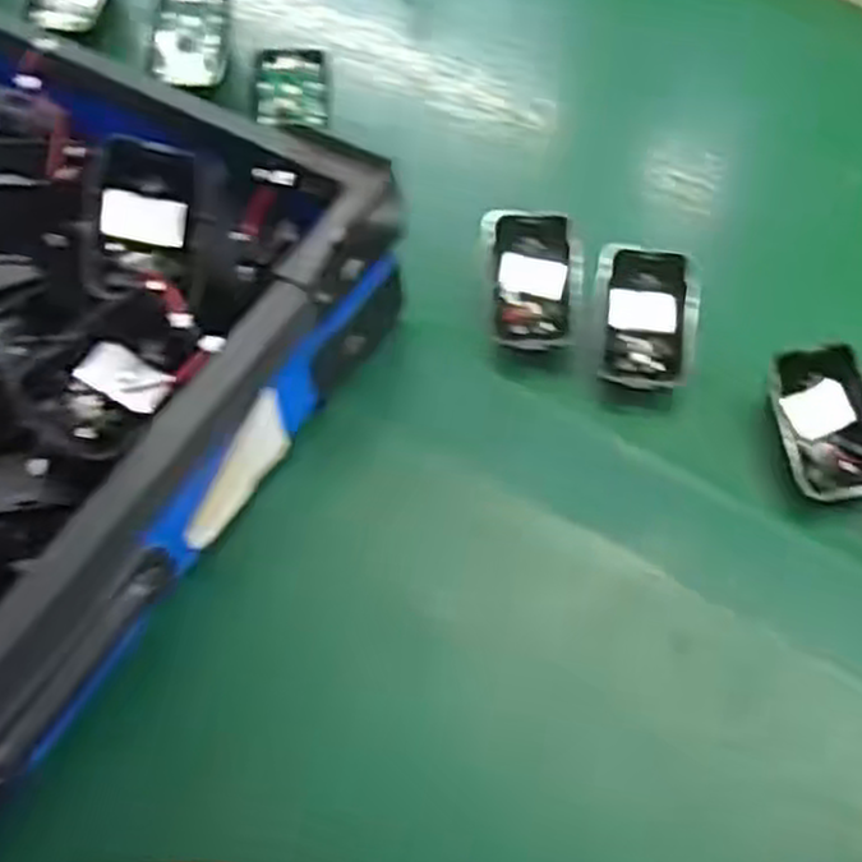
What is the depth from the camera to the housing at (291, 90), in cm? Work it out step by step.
Opposite edges: (289, 48), (289, 128)
Physical size across the view ≈ 4.5 cm
Size in pixels = 128 − 48 = 80 px
Focal length ≈ 990 px
Distance = focal length × physical size ÷ size in pixels = 990 × 4.5 ÷ 80 = 55.7 cm
